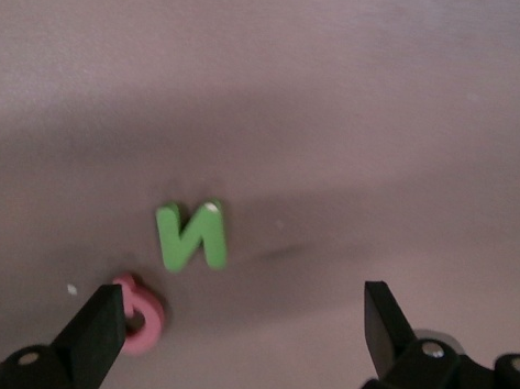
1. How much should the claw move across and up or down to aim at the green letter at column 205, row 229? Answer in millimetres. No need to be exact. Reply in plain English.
The offset is 20mm left and 13mm up.
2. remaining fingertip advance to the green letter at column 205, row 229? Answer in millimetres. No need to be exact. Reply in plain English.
Around 34mm forward.
